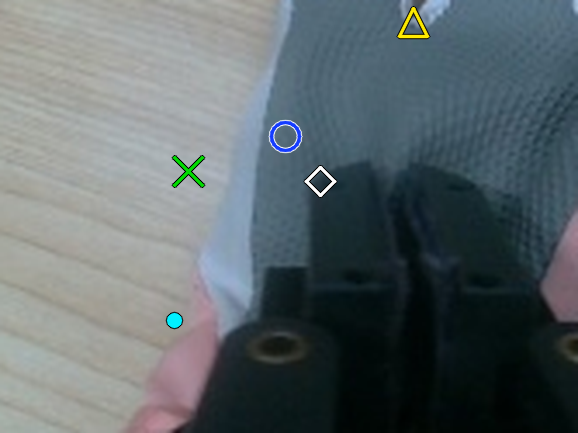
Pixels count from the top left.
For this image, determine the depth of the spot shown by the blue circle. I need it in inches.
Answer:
About 4.4 inches.
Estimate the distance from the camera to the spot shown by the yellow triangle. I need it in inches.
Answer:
About 4.7 inches.
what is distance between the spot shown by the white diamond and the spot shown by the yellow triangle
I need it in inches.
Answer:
About 1.5 inches.
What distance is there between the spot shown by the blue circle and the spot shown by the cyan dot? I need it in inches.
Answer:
About 1.9 inches.
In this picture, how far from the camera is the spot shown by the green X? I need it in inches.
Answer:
About 6.0 inches.
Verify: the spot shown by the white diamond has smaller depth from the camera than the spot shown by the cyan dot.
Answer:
Yes.
